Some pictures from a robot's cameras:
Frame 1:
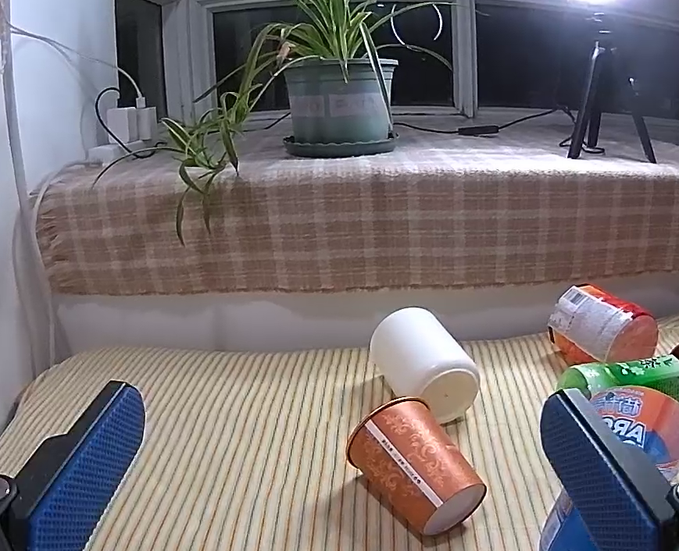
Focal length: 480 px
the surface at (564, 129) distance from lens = 85.9 cm
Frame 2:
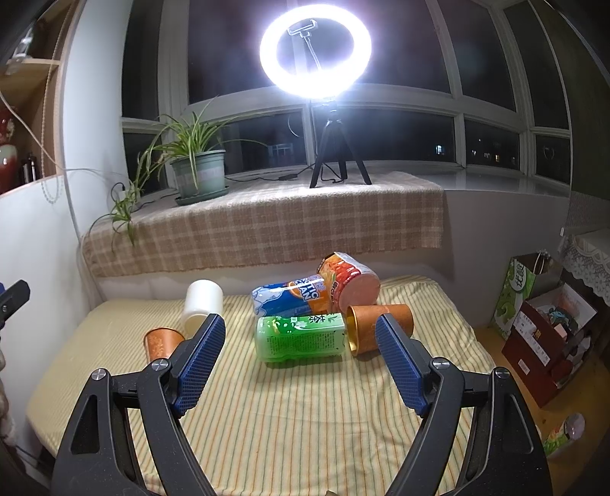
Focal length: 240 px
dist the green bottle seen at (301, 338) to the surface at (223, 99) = 117.5 cm
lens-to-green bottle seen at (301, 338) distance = 28.5 cm
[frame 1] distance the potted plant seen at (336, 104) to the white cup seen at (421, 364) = 32.4 cm
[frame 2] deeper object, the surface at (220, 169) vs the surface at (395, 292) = the surface at (220, 169)
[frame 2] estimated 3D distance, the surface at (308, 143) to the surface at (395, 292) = 89.8 cm
